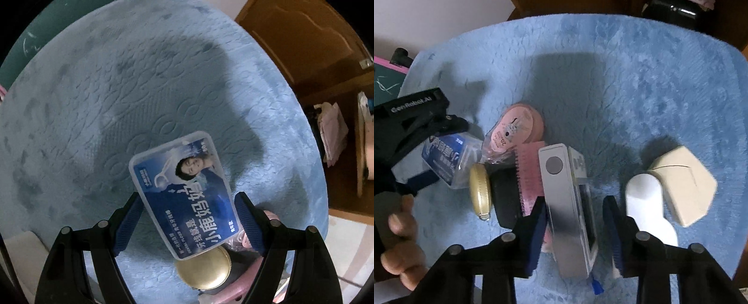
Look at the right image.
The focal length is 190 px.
Input: How distant is the gold tin at (480, 187) from the floss box at (449, 160)? Measure in cm. Tell me briefly.
Output: I'd say 5.2 centimeters.
Input: For this image, determine the depth of the beige box at (685, 187). Measure in cm. Tell me briefly.
Output: 10.9 centimeters.
Input: From where the camera sits, does the bagged pink round case at (513, 127) lie nearer than the pink comb at (528, 179)? True or false?
Output: False.
Input: Guess how far the gold tin at (480, 187) is from the lens. Measure in cm. Tell me briefly.
Output: Depth: 14.6 centimeters.
